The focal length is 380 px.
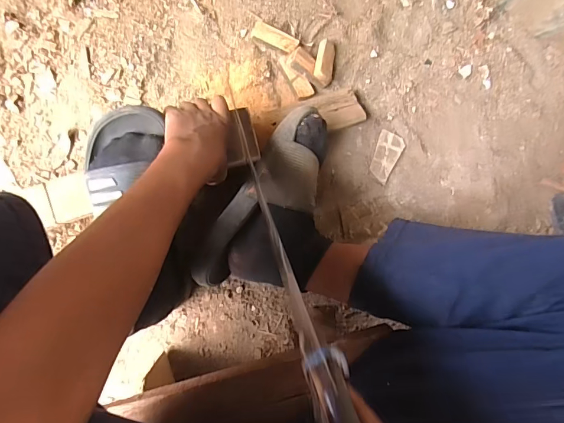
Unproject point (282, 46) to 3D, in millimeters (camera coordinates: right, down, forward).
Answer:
(0, -246, 569)

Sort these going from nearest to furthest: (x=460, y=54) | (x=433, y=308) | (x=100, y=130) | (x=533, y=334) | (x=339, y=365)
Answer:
1. (x=339, y=365)
2. (x=533, y=334)
3. (x=433, y=308)
4. (x=100, y=130)
5. (x=460, y=54)

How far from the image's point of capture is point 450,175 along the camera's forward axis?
60.3cm

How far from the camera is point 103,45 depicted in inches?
21.60

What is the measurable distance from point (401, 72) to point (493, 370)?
0.450 meters

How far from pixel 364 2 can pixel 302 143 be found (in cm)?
30.0

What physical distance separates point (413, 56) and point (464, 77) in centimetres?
8.9

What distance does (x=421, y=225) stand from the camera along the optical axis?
0.470 meters

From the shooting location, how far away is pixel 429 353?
0.360 meters

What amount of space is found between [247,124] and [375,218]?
254 millimetres

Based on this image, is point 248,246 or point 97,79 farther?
point 97,79

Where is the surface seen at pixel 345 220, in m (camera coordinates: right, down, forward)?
(0.096, 0.014, 0.578)

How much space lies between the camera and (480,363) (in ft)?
1.098

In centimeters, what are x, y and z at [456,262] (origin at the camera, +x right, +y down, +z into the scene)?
(17.1, 5.0, 37.5)

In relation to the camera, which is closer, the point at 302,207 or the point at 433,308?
the point at 433,308

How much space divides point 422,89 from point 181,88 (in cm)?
37.4

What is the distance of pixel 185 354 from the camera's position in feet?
1.743

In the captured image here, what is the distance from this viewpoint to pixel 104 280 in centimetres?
22.7

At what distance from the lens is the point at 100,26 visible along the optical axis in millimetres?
553

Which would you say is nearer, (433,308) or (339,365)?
(339,365)

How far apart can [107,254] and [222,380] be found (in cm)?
23.2

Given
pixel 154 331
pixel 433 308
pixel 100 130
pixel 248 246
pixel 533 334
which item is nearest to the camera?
pixel 533 334

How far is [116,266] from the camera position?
236mm
